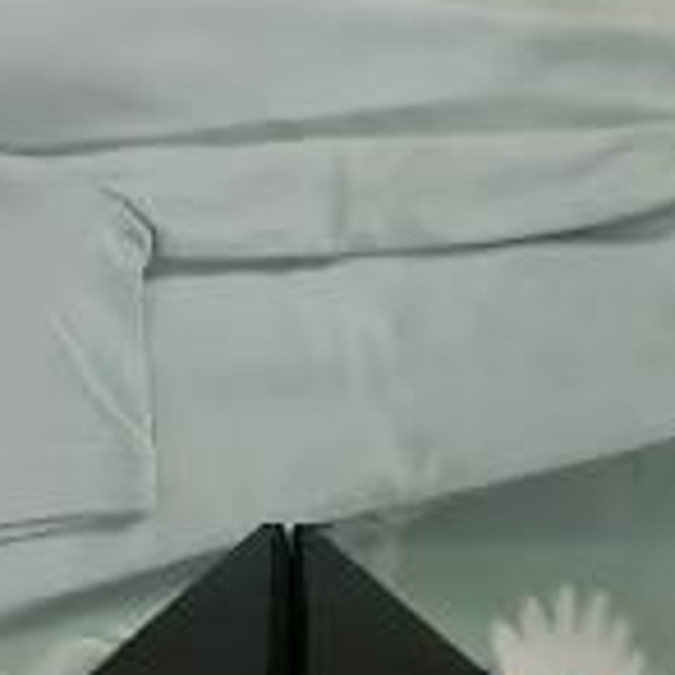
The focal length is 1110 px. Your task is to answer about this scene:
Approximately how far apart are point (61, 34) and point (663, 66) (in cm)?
30.0

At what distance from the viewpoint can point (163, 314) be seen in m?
0.327

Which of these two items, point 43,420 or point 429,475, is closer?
point 43,420

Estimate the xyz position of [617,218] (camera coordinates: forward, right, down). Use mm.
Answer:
(478, 119, -51)

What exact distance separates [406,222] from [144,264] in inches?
4.29

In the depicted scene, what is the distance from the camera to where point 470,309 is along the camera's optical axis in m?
0.413

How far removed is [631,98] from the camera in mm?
492

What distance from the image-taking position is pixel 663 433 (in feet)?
1.583

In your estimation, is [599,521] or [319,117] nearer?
[319,117]

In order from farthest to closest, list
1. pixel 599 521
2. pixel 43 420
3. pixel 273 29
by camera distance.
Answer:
pixel 599 521
pixel 273 29
pixel 43 420

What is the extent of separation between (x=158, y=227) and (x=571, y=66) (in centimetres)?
21.8

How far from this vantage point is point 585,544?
44.1 cm

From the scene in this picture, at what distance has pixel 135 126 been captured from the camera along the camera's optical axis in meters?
0.328

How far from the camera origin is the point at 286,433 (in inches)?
13.83

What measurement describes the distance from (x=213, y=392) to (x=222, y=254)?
1.70 inches

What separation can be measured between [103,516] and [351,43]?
0.187 meters

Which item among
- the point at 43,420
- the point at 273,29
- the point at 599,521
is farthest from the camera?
the point at 599,521

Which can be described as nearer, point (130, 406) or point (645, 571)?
point (130, 406)

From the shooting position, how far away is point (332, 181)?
0.376 meters

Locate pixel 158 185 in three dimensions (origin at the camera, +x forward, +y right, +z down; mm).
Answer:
(332, -54, -45)

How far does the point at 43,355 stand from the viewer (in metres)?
0.301

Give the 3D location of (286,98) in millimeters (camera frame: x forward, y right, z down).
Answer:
(367, -17, -79)

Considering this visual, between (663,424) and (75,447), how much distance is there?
11.02 inches
